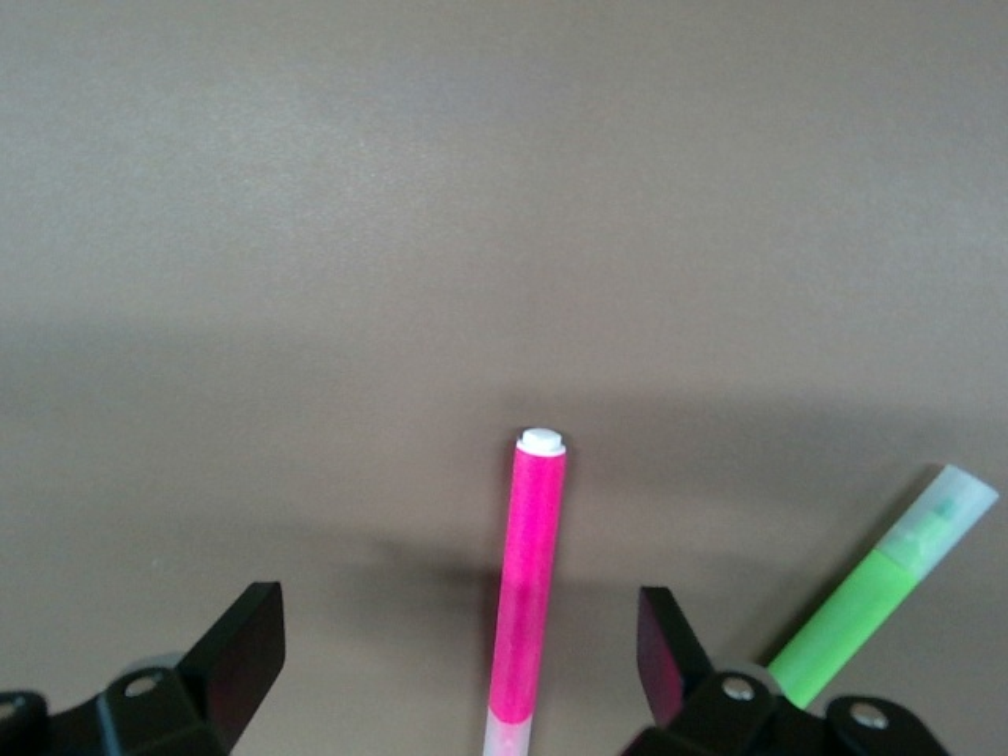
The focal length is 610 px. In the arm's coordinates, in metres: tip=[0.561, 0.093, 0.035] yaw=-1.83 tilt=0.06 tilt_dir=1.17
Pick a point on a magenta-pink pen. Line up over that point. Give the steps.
Magenta-pink pen: at (528, 585)
Going straight down, the gripper lands at: (481, 548)
Error right in the image ≈ 0.015 m
Error up in the image ≈ -0.007 m
Image right, in the arm's axes = (cos(yaw), sin(yaw)) = (cos(-1.83), sin(-1.83)) = (-0.256, -0.967)
Image up, in the arm's axes = (-sin(yaw), cos(yaw)) = (0.967, -0.256)
Move = error right × image right + error up × image up = 0.015 × (-0.256, -0.967) + (-0.007) × (0.967, -0.256) = (-0.011, -0.013) m
Target = tip + move = (0.561, 0.093) + (-0.011, -0.013) = (0.550, 0.080) m
Length of the move = √((-0.011)² + (-0.013)²) = 0.017 m
Lined up already (within 0.02 m)? 0.017 < 0.02, so yes
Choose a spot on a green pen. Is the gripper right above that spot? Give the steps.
Green pen: at (882, 591)
Going straight down, the gripper lands at: (481, 548)
Error right in the image ≈ 0.126 m
Error up in the image ≈ -0.010 m
Image right, in the arm's axes = (cos(yaw), sin(yaw)) = (cos(-1.83), sin(-1.83)) = (-0.256, -0.967)
Image up, in the arm's axes = (-sin(yaw), cos(yaw)) = (0.967, -0.256)
Move = error right × image right + error up × image up = 0.126 × (-0.256, -0.967) + (-0.010) × (0.967, -0.256) = (-0.042, -0.119) m
Target = tip + move = (0.561, 0.093) + (-0.042, -0.119) = (0.519, -0.026) m
Length of the move = √((-0.042)² + (-0.119)²) = 0.126 m
Lined up (within 0.02 m)? 0.126 ≥ 0.02, so no
